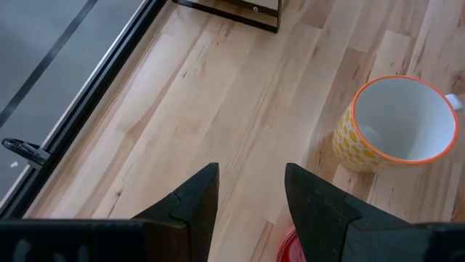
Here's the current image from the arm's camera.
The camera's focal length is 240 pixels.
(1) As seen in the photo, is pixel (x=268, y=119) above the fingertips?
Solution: Yes.
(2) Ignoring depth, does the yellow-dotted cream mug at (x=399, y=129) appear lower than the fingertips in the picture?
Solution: No.
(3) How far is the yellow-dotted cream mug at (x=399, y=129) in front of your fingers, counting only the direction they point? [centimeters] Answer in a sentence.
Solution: The axial distance from the jaws to the yellow-dotted cream mug at (x=399, y=129) is 15.4 cm.
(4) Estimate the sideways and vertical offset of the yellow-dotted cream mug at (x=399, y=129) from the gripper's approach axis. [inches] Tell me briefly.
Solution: Shift 6.9 in to the right and 1.2 in down.
